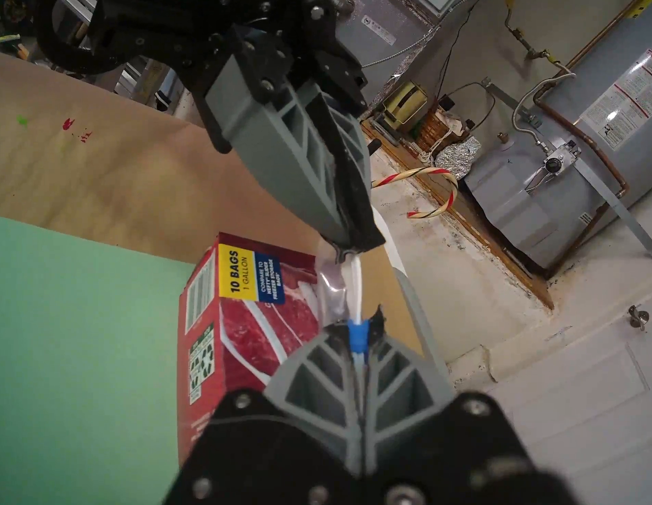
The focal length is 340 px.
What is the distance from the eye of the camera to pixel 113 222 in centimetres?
19.8

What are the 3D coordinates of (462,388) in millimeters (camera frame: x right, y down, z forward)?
(632, 639, 1475)

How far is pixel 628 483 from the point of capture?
24.89 inches

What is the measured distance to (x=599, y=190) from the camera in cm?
106.7

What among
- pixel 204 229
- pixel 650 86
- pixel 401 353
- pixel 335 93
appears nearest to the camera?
pixel 401 353

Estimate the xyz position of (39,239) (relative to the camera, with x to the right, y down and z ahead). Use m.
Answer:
(-0.154, -0.007, 0.164)

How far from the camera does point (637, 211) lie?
1.181 meters

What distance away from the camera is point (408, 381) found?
0.274ft

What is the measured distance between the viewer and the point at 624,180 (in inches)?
40.26

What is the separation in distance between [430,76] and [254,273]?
169.4 cm

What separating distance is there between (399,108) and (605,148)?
0.817m

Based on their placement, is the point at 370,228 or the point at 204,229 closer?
the point at 370,228

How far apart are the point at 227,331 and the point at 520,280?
1.413 meters

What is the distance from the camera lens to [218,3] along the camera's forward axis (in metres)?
0.119

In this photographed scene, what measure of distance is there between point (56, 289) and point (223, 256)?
0.089 metres

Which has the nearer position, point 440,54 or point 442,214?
point 442,214

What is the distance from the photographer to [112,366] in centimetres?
15.5

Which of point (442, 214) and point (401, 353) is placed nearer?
point (401, 353)

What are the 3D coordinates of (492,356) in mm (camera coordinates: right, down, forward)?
(761, 483, 1443)

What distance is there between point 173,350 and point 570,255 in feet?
5.535

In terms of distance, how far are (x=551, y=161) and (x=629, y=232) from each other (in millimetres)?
527

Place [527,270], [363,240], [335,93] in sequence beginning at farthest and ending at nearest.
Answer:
1. [527,270]
2. [335,93]
3. [363,240]

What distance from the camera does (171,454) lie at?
0.481ft
